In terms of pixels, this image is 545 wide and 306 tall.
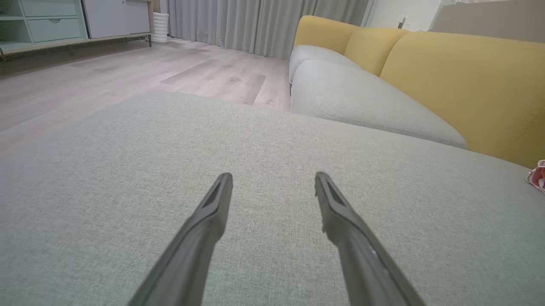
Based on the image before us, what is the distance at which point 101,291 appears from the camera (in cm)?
14.6

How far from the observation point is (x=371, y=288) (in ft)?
0.184

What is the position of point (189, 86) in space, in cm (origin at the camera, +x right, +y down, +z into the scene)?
(-64.0, -59.2, 160.8)

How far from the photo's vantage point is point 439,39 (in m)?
1.021

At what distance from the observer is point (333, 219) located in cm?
8.1

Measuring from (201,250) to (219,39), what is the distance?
402.9 cm

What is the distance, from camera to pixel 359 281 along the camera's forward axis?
0.204 ft

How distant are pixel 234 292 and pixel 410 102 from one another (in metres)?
0.982

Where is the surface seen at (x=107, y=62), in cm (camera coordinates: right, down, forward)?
(-142.0, -86.1, 173.9)

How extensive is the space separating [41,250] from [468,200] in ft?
1.594

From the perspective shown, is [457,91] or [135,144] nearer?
[135,144]

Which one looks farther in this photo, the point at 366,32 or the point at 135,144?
the point at 366,32

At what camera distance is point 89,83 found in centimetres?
133.0

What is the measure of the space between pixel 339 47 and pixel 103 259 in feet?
9.760

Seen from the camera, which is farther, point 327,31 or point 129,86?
point 327,31

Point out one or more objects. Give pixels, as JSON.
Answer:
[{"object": "garment", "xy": [538, 176]}]

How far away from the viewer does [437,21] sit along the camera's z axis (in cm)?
147.3

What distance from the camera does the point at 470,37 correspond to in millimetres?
871
